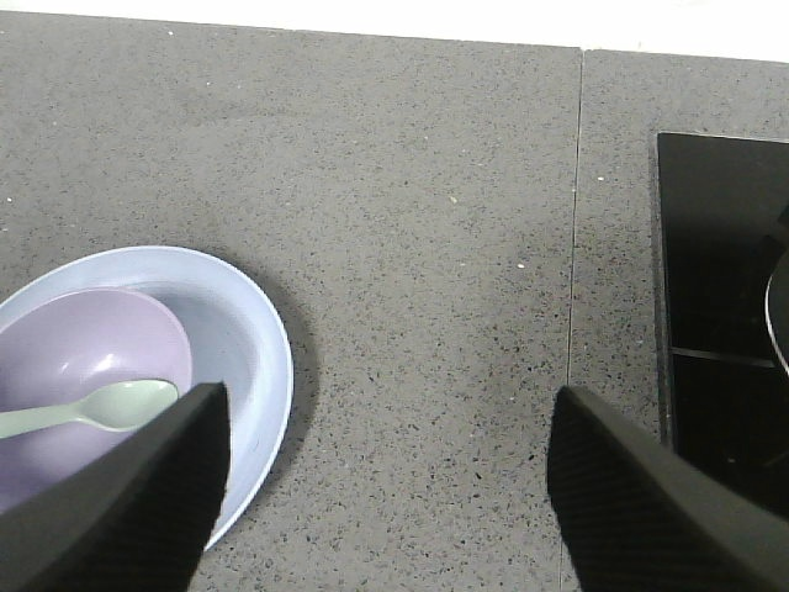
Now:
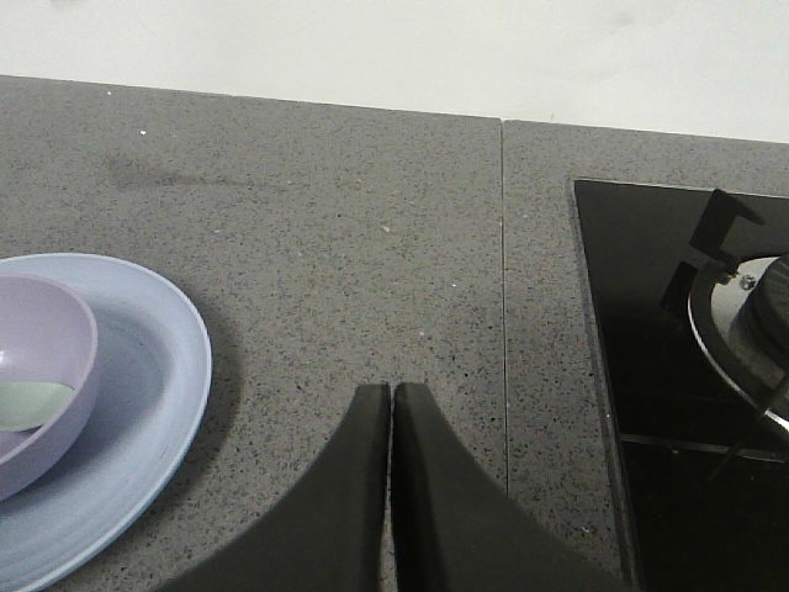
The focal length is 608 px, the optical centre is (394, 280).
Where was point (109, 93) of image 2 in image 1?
[170, 32]
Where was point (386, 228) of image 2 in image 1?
[453, 198]
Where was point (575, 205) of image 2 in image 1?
[656, 164]
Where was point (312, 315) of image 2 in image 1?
[381, 300]
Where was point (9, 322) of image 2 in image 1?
[111, 317]
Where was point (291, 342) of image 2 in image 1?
[362, 330]
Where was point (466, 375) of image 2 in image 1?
[530, 369]
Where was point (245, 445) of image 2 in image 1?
[326, 437]
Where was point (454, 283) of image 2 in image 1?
[521, 263]
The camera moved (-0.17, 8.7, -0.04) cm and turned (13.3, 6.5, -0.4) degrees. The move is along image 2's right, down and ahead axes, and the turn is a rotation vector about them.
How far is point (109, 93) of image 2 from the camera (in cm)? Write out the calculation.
Same point in image 1: (170, 32)
Lens distortion: small
With the camera's turn undone = (170, 32) rotated by (-13.3, -6.5, 0.4) degrees = (107, 176)
Parallax in y = 176 - 93 = 83 px
Pixels from centre = 176 - 280 = -104 px
Depth = (focal length * move down - pixels from centre * move ahead) / parallax = (608 * 8.7 - (-104) * (-0.04)) / 83 = (5289.6 - 4.16) / 83 = 5285.44 / 83 = 63.7 cm
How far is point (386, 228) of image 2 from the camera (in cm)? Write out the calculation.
Same point in image 1: (453, 198)
Lens distortion: small
With the camera's turn undone = (453, 198) rotated by (-13.3, -6.5, 0.4) degrees = (384, 340)
Parallax in y = 340 - 228 = 112 px
Pixels from centre = 340 - 280 = 60 px
Depth = (focal length * move down - pixels from centre * move ahead) / parallax = (608 * 8.7 - 60 * (-0.04)) / 112 = (5289.6 - (-2.4)) / 112 = 5292 / 112 = 47.2 cm
